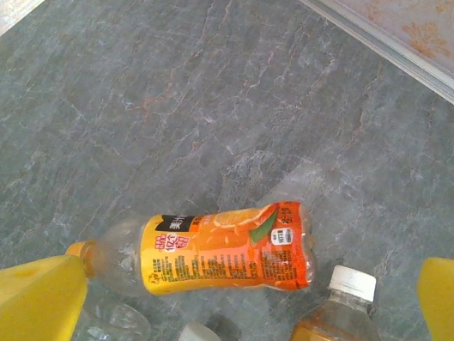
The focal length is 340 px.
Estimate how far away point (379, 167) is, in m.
0.29
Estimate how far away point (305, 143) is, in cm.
31.7
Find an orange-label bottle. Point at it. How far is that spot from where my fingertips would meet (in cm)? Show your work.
Where the fingertips would meet: at (251, 272), depth ≈ 9.3 cm
Orange-label bottle: at (248, 247), depth ≈ 23.4 cm
Ahead = object depth − fingertip depth = 23.4 − 9.3 = 14.1 cm
Right of the fingertips ≈ -0.2 cm
Down from the fingertips ≈ 3.6 cm
Distance = √(ahead² + right² + down²) = √(14.1² + (-0.2)² + 3.6²) = 14.6 cm
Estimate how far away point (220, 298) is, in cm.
28.5
